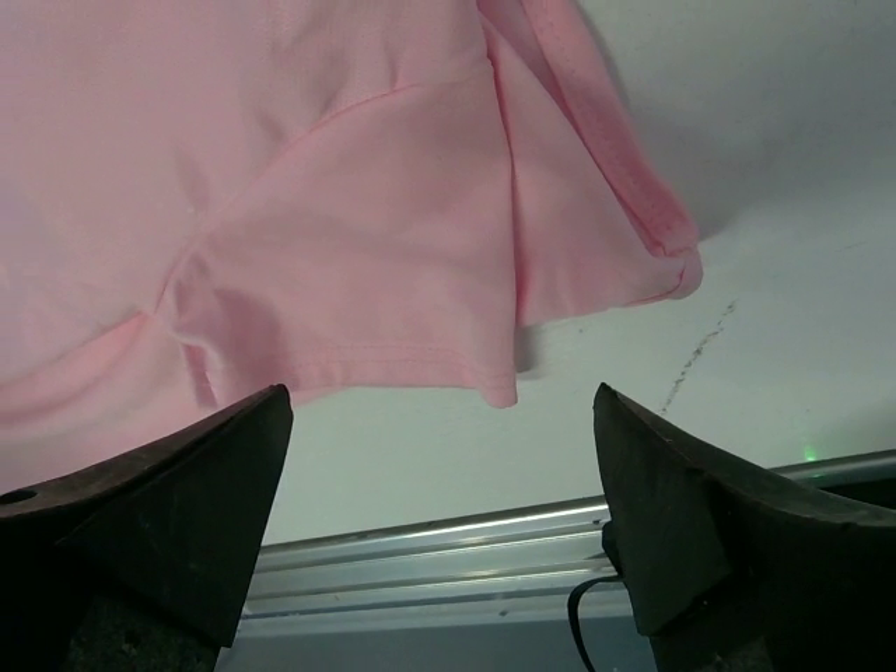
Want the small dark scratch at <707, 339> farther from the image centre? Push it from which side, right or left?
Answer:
Left
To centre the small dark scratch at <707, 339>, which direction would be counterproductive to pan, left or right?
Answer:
Left
